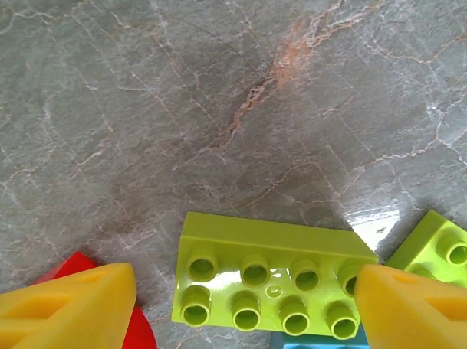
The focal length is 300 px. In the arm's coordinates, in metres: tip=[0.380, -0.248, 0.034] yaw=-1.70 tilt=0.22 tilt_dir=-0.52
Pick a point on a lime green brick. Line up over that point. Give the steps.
Lime green brick: pixel (264, 269)
Spot straight below the gripper: (245, 274)
Gap right in the picture ≈ 0.006 m
Gap up in the picture ≈ 0.000 m
Picture right, in the arm's axes = (cos(yaw), sin(yaw)) = (cos(-1.70), sin(-1.70)) = (-0.129, -0.992)
Picture up, in the arm's axes = (-sin(yaw), cos(yaw)) = (0.992, -0.129)
Move = gap right × picture right + gap up × picture up = 0.006 × (-0.129, -0.992) + 0.000 × (0.992, -0.129) = (-0.001, -0.006) m
Goal = tip + move = (0.380, -0.248) + (-0.001, -0.006) = (0.379, -0.254) m
Distance to move = √((-0.001)² + (-0.006)²) = 0.006 m
Lined up before the move (within 0.02 m)? 0.006 < 0.02, so yes
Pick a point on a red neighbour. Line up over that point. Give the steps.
Red neighbour: pixel (142, 330)
Spot straight below the gripper: (245, 274)
Gap right in the picture ≈ -0.038 m
Gap up in the picture ≈ -0.027 m
Picture right, in the arm's axes = (cos(yaw), sin(yaw)) = (cos(-1.70), sin(-1.70)) = (-0.129, -0.992)
Picture up, in the arm's axes = (-sin(yaw), cos(yaw)) = (0.992, -0.129)
Move = gap right × picture right + gap up × picture up = -0.038 × (-0.129, -0.992) + (-0.027) × (0.992, -0.129) = (-0.022, 0.041) m
Goal = tip + move = (0.380, -0.248) + (-0.022, 0.041) = (0.358, -0.207) m
Distance to move = √((-0.022)² + 0.041²) = 0.047 m
Lined up before the move (within 0.02 m)? 0.047 ≥ 0.02, so no
